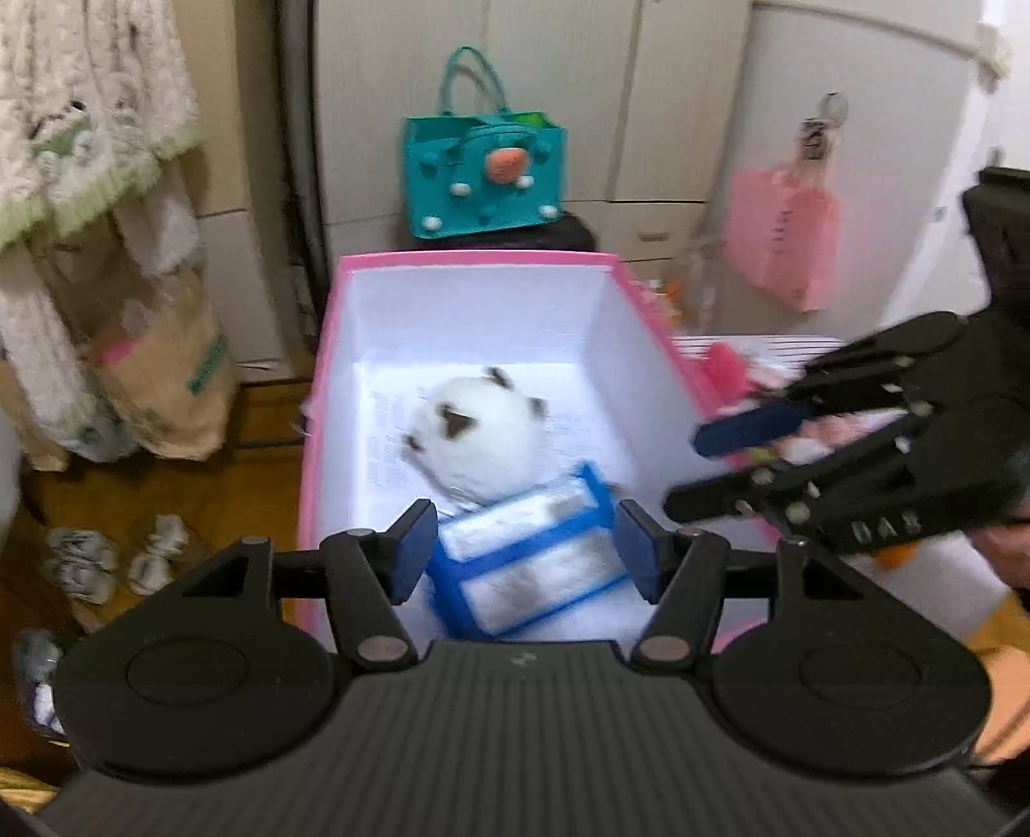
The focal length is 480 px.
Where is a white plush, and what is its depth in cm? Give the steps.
Position in the image: (477, 434)
Opposite edges: (429, 397), (538, 479)
Size in the image = √((538 - 429)² + (479 - 397)²) = 136 px
Actual size ≈ 8.2 cm
Depth = focal length × actual size / size in the image = 480 × 8.2 / 136 = 28.9 cm
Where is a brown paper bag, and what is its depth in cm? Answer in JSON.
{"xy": [169, 382], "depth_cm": 75.8}
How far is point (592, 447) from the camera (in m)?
0.352
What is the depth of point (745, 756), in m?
0.037
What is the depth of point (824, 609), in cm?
6.1
